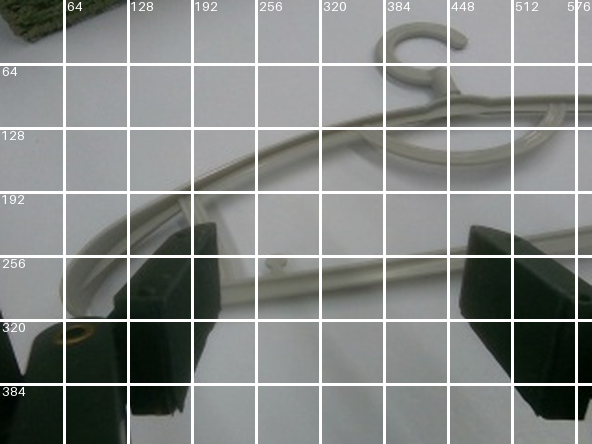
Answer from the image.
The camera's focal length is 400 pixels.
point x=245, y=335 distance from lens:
0.182 m.
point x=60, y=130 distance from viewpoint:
0.254 m.
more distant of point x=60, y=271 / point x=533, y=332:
Point x=60, y=271.
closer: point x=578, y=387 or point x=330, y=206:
Point x=578, y=387.
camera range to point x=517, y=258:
0.079 m.
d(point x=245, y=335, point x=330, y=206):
0.079 m.
